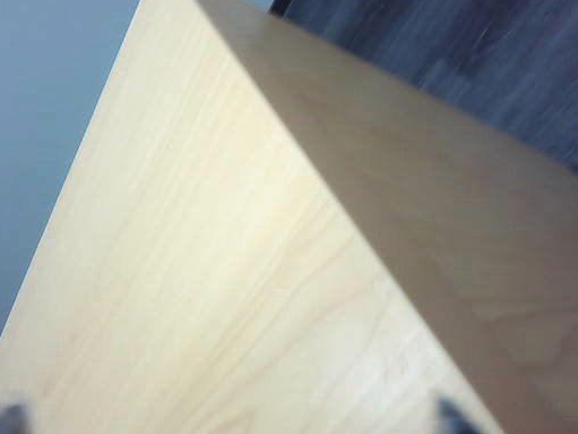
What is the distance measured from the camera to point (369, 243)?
18.5cm

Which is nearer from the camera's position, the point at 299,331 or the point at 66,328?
the point at 299,331

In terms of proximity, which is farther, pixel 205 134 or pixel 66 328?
pixel 66 328

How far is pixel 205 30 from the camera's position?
33.0 cm

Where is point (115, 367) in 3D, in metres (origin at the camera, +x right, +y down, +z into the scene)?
(-0.114, 0.099, 0.339)

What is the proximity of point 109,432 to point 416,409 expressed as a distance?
24.4cm

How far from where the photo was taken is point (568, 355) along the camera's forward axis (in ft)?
0.661

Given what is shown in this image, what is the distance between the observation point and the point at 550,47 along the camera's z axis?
95.9 centimetres

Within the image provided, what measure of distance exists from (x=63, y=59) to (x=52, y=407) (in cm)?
118.5

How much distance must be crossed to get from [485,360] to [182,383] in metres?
0.162

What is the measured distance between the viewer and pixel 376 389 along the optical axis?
0.168m

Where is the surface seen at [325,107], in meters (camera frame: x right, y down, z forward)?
(0.022, -0.066, 0.309)

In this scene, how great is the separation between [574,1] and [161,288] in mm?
963

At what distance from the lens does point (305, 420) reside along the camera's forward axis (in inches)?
7.51

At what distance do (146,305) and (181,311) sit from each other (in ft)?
0.158

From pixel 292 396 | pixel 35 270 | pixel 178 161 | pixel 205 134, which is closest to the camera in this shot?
pixel 292 396

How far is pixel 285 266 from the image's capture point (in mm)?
217

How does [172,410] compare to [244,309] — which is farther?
[172,410]

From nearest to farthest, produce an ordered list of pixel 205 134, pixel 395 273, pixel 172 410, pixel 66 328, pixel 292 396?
pixel 395 273 < pixel 292 396 < pixel 172 410 < pixel 205 134 < pixel 66 328

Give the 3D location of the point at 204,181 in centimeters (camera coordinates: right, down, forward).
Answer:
(-4.8, -2.0, 29.0)

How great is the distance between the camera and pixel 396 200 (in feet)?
0.788

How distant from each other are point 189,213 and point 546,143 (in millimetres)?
833

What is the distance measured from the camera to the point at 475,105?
1060 millimetres
